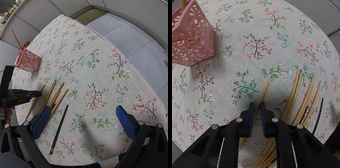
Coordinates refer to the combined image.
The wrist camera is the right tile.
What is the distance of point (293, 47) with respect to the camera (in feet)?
0.42

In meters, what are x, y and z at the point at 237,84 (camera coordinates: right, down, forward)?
(-0.029, 0.001, 0.125)

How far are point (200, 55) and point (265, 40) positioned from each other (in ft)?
0.38

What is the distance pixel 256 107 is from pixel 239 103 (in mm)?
28

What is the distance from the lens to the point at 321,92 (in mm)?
128

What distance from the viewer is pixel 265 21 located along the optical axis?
0.421 ft

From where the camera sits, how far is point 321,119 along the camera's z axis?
0.416 feet

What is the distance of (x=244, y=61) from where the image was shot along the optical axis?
4.98 inches

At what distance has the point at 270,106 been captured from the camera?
126mm

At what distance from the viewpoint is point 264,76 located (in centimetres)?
12.7

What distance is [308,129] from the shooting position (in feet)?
0.41

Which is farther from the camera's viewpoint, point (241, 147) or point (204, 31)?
point (241, 147)

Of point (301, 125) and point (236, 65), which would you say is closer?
point (301, 125)

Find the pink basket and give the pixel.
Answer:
(187, 42)

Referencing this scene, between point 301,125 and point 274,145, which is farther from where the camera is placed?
point 274,145

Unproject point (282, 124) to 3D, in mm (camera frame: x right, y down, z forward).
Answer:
(26, 41, 70)

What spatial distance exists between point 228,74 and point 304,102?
0.14 metres

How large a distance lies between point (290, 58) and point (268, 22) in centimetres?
9.1
